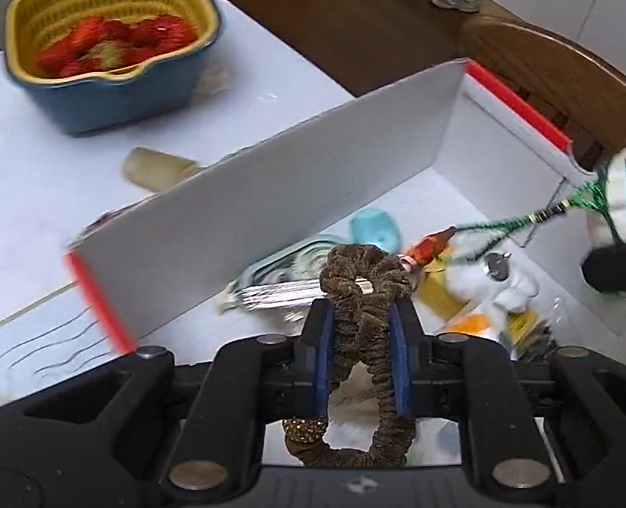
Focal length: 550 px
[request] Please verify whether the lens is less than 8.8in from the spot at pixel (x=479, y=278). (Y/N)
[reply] N
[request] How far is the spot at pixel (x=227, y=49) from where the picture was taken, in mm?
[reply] 494mm
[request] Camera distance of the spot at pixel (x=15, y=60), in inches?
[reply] 13.7in
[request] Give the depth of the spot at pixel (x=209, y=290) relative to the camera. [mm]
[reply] 341mm
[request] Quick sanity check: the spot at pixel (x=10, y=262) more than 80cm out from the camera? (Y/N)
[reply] N
